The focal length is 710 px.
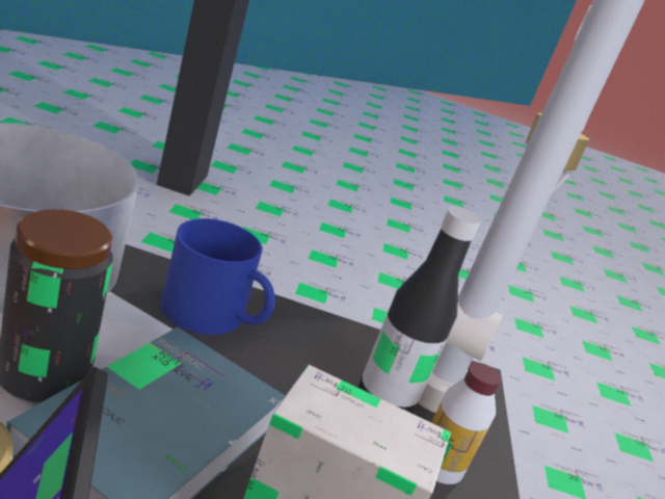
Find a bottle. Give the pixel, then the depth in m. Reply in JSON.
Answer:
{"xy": [420, 317], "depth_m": 0.623}

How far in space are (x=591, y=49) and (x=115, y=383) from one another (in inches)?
19.70

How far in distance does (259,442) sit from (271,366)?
11.2 centimetres

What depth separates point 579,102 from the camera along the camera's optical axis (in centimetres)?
63.6

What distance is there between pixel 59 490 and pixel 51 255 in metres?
0.271

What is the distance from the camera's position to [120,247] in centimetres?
73.2

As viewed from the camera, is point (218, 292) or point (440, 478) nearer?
point (440, 478)

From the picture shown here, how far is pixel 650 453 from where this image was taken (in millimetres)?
1911

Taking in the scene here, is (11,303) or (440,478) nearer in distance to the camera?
(11,303)

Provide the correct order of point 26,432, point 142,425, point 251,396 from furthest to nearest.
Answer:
point 251,396 > point 142,425 > point 26,432

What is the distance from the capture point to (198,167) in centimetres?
242.4

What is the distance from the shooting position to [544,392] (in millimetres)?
2021

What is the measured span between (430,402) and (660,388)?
70.97 inches

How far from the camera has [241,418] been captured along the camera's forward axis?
0.598 meters

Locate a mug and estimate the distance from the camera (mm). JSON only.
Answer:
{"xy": [214, 283], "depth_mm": 713}

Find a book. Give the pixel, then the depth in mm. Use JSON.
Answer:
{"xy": [167, 420], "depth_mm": 570}

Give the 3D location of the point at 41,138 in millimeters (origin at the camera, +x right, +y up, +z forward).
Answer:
(-325, 123, 789)

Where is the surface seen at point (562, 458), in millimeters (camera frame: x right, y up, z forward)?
(576, -524, 1774)

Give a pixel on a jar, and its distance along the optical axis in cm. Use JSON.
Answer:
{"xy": [53, 301], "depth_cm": 53.6}

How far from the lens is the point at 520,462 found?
5.618ft

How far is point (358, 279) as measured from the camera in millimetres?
2282
